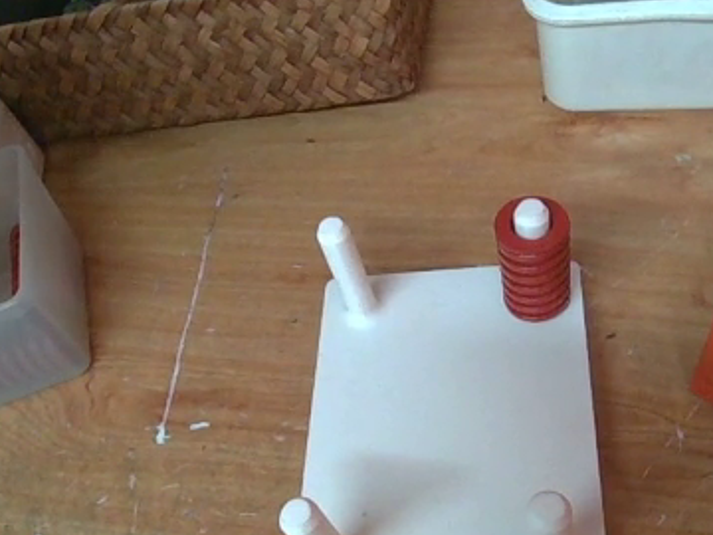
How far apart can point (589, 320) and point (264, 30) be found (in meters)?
0.229

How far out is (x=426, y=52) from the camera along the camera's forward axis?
48.8cm

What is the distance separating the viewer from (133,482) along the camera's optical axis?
0.352m

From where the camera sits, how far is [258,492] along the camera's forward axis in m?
0.334

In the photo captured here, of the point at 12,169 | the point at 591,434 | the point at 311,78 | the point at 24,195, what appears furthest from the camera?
the point at 311,78

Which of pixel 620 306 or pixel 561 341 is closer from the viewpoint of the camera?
pixel 561 341

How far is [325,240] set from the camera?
316 millimetres

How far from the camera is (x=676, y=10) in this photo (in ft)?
1.167

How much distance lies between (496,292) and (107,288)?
21.5cm

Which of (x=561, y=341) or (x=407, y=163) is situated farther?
(x=407, y=163)

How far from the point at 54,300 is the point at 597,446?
0.257 metres

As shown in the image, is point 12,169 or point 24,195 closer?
point 24,195

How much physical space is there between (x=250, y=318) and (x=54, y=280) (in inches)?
3.78

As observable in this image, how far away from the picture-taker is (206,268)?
0.422 metres

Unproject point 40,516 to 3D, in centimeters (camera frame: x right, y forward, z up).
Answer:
(-14.5, 35.2, -11.4)

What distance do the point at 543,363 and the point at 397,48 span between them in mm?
199

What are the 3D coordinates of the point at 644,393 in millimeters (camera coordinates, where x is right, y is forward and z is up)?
(123, 319, -54)

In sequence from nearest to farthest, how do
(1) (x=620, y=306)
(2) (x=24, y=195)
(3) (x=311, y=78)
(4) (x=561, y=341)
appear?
(4) (x=561, y=341) → (1) (x=620, y=306) → (2) (x=24, y=195) → (3) (x=311, y=78)

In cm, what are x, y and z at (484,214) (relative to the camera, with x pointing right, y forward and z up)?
(6.6, 39.9, 2.7)

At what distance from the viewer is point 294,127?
1.555 ft

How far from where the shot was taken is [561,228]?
0.979ft

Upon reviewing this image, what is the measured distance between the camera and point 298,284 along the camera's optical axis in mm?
401

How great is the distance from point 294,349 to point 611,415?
0.152 m
